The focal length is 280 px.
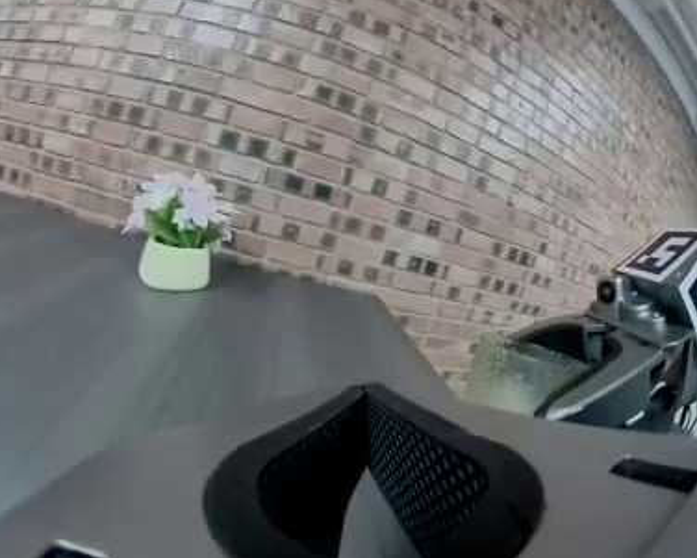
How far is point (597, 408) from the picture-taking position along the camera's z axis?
109 millimetres

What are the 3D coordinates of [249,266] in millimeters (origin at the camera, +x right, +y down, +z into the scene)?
(-259, -31, 717)

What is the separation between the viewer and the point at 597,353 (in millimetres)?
177

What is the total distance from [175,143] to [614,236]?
1757 millimetres

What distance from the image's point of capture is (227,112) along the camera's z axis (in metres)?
0.589

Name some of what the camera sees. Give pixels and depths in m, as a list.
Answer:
- cup (531,367): 0.145 m

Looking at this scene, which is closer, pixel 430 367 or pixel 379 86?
pixel 430 367

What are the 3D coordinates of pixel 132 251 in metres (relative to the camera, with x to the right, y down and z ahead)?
(-0.480, -0.048, 0.543)

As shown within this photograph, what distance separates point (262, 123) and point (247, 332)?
504 millimetres

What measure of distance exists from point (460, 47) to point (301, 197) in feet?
2.161

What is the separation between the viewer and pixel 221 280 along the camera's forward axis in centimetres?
57.6

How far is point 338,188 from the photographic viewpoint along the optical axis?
0.702 meters

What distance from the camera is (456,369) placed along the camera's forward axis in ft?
3.268

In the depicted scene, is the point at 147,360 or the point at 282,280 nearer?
the point at 147,360

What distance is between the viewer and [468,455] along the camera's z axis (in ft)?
0.194

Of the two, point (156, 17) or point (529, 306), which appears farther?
point (529, 306)

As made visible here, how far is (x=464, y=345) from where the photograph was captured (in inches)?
37.95

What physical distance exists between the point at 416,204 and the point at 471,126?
0.301m
